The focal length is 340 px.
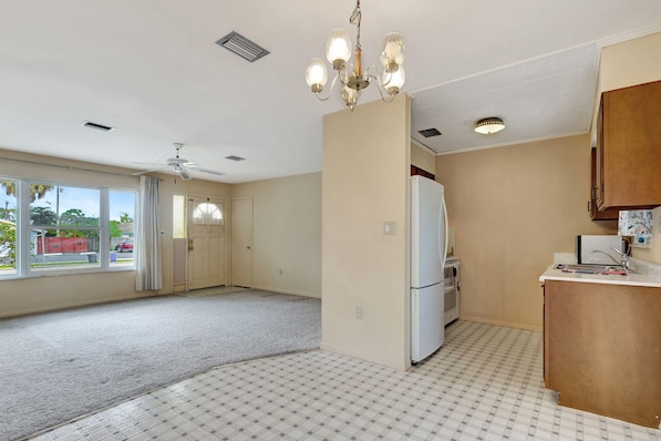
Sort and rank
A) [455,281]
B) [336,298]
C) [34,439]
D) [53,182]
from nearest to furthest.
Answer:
[34,439], [336,298], [455,281], [53,182]

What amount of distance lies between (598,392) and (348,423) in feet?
5.55

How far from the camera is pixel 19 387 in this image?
2600 millimetres

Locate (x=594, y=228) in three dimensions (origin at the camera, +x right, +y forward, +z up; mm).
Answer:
(3137, 4100, -99)

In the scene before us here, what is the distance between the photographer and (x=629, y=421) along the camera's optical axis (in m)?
2.20

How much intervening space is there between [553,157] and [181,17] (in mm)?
4405

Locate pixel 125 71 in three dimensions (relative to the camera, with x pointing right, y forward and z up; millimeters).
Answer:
(-1629, 2643, 1183)

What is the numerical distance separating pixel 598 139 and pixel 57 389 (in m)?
4.55

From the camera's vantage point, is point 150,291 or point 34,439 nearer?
point 34,439

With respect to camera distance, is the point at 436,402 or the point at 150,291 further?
the point at 150,291

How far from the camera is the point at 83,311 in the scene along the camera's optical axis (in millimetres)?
5207

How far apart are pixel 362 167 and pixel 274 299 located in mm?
3936

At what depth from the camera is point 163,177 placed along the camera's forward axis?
22.6 ft

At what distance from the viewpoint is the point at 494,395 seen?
2575mm

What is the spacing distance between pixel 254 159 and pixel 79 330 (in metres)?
3.44

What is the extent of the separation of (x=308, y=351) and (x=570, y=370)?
2218 mm

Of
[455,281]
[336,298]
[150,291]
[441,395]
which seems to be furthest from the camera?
[150,291]

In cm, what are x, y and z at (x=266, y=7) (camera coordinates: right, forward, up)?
(-37, 191, 121)

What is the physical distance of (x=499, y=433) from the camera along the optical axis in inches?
81.2

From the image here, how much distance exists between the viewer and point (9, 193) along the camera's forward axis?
5008 millimetres

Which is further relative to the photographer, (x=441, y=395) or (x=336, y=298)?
(x=336, y=298)

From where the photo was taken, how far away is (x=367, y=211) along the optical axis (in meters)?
3.28

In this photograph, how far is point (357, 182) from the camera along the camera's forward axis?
335 cm
